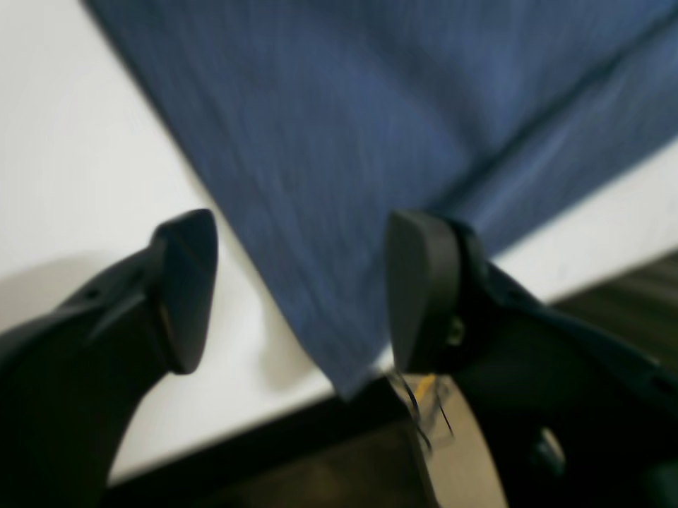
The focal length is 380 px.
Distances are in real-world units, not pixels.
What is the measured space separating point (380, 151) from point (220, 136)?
0.066m

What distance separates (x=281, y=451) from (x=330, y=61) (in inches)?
7.01

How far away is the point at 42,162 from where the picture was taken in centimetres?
14.2

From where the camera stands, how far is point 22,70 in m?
0.134

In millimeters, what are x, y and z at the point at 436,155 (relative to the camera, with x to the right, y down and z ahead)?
(42, -43, 173)

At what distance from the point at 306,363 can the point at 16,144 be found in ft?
0.487

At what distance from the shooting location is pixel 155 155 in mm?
147

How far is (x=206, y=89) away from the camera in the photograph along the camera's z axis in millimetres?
144

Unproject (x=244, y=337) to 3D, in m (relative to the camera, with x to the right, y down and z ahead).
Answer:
(-0.043, 0.038, 0.170)

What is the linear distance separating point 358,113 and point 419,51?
0.035m

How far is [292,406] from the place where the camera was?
7.13 inches

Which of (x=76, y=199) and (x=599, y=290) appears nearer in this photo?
(x=76, y=199)

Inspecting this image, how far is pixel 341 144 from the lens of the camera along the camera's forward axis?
0.159m

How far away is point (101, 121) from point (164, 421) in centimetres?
13.5

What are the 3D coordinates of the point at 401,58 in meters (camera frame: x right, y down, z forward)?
(0.025, -0.079, 0.157)

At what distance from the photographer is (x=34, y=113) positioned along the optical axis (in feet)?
0.452

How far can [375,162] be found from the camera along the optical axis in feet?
0.539

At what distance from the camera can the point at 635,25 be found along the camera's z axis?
0.178 m

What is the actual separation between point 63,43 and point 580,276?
9.85 inches

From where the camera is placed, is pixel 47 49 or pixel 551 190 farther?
pixel 551 190
